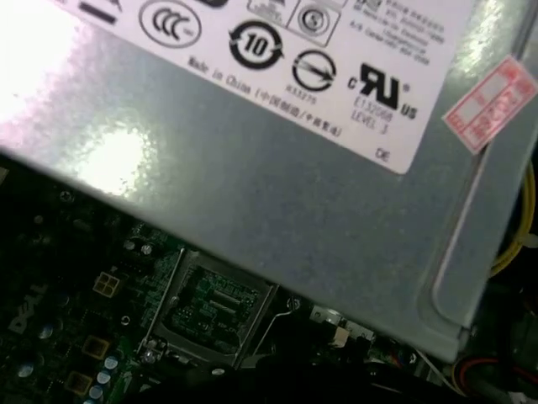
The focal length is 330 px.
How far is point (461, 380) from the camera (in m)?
0.165
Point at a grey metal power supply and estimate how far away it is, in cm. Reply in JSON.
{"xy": [253, 186], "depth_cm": 4.1}
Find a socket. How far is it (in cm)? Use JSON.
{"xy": [206, 307], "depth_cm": 17.6}
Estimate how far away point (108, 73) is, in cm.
4.0
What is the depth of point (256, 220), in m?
0.041
